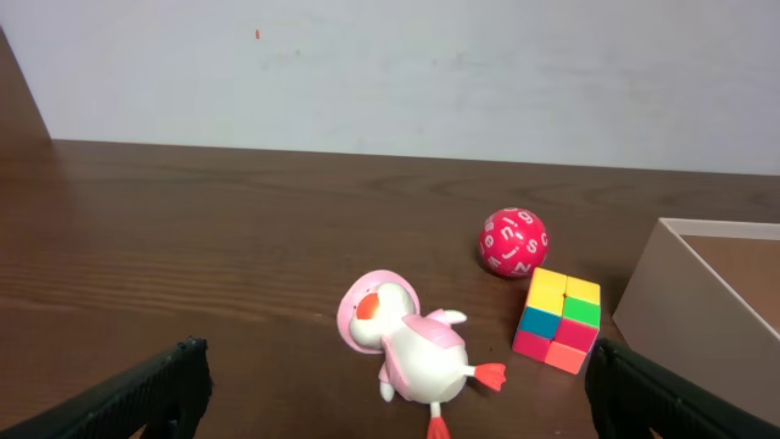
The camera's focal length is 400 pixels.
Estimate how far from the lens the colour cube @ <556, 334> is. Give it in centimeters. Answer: Approx. 27.8 cm.
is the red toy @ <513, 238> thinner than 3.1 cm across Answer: No.
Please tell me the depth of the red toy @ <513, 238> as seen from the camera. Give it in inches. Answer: Approx. 13.6 in.
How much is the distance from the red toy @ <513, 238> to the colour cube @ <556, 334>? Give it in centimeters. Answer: Approx. 9.4 cm.
